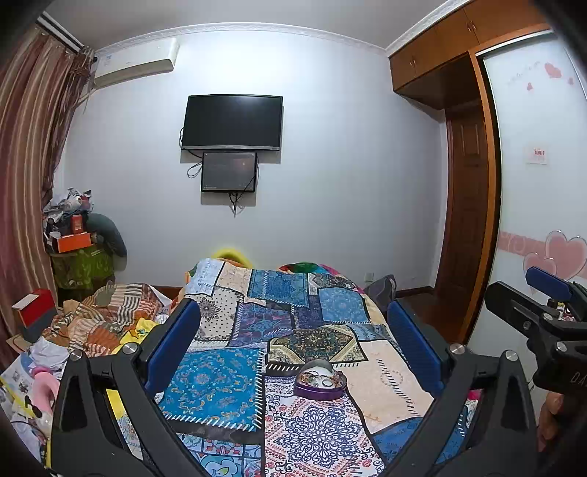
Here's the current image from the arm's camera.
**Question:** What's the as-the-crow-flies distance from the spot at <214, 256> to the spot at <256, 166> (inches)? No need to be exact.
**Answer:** Estimated: 29 inches.

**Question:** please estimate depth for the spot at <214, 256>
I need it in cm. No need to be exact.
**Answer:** 164 centimeters or so.

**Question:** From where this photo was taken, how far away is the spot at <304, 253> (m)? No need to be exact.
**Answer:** Maybe 1.79 meters.

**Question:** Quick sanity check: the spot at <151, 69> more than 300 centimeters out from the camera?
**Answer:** No

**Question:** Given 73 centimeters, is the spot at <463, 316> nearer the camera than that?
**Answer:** No

